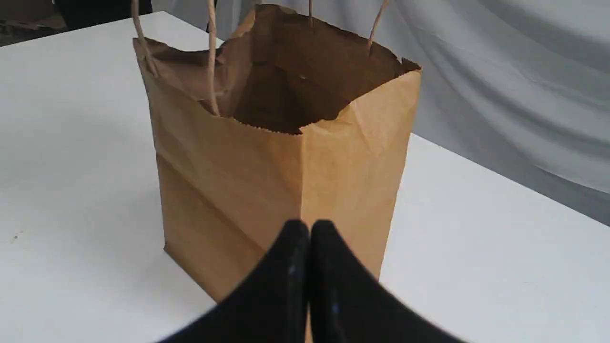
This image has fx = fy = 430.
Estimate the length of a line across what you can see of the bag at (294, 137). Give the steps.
Physical size ~ 23.7 cm
Endpoints: (157, 158), (414, 120)
Size in pixels = sqrt((414 - 157)**2 + (158 - 120)**2) = 260 px
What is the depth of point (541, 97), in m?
1.19
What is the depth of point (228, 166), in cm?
31.0
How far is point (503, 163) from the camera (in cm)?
135.8
